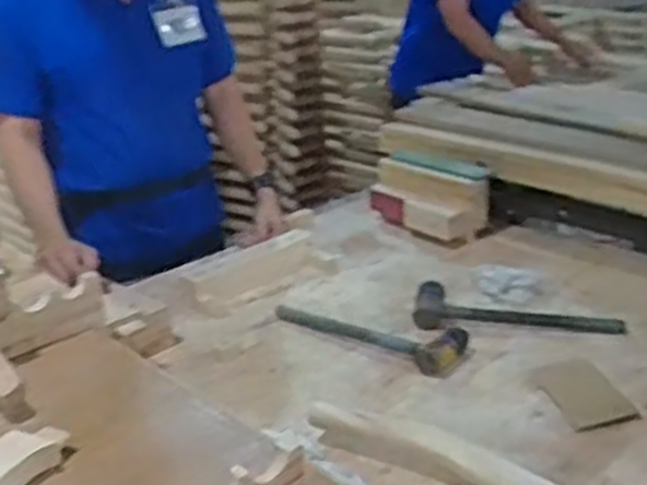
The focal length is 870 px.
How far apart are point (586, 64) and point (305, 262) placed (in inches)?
46.95

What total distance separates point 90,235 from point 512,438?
2.793ft

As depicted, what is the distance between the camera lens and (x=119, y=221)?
5.224 feet

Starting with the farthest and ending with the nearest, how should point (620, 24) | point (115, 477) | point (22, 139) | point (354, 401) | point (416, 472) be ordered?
point (620, 24)
point (22, 139)
point (354, 401)
point (416, 472)
point (115, 477)

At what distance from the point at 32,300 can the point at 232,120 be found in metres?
0.760

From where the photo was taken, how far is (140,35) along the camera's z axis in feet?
4.950

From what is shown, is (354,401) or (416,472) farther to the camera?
(354,401)

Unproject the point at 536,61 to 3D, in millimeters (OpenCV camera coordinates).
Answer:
(626, -533, 2544)

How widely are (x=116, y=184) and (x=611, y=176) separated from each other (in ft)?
3.064

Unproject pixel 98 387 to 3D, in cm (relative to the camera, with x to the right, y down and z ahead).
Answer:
(-25.4, 16.4, 99.2)

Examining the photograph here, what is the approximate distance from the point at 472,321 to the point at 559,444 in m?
0.351

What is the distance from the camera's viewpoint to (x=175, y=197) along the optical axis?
164.2cm

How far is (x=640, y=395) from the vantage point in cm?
118.4

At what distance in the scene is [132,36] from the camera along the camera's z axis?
1.503 meters

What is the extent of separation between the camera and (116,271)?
5.356 ft

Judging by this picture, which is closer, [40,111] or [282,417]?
[282,417]

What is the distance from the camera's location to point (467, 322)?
139.4 cm

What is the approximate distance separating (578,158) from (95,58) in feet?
3.082

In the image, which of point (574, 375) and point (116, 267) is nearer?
point (574, 375)

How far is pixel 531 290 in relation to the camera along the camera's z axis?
1.475 m

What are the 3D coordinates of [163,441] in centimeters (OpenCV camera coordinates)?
(-16.0, 20.0, 87.6)

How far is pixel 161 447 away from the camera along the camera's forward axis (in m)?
0.868

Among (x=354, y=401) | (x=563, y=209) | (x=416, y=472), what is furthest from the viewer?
(x=563, y=209)
